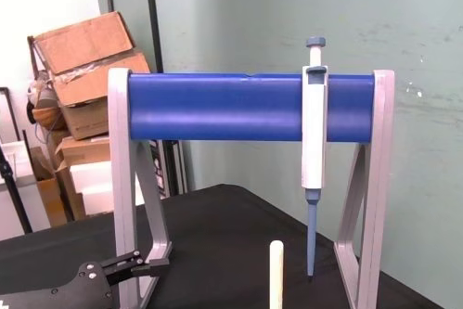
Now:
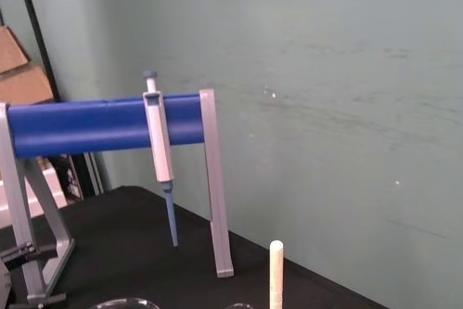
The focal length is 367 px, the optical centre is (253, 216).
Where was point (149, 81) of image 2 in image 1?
[314, 50]
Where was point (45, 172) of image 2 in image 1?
hidden
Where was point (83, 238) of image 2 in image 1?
[180, 242]
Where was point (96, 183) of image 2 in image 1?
[181, 176]
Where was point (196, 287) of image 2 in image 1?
out of view
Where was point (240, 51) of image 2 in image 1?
[382, 38]
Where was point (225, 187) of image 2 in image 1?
[330, 198]
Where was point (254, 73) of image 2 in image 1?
[397, 66]
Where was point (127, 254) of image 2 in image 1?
[233, 270]
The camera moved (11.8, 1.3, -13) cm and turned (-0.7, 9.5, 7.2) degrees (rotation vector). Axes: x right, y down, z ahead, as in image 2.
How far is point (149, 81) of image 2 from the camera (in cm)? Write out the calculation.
Match in image 1: (314, 50)
Lens distortion: small
Without the rotation = (314, 50) rotated by (0.7, -9.5, -7.2) degrees = (232, 44)
Shift in x = 232 - 149 = 83 px
Pixels from centre = 232 - 253 = -21 px
Depth = (focal length * move right - pixels from centre * move ahead) / shift = (367 * 11.8 - (-21) * (-13)) / 83 = (4330.6 - 273) / 83 = 4057.6 / 83 = 48.9 cm
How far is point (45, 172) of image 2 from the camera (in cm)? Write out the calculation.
Match in image 1: hidden, so can't triangulate
Depth by eye ≈ 165.2 cm
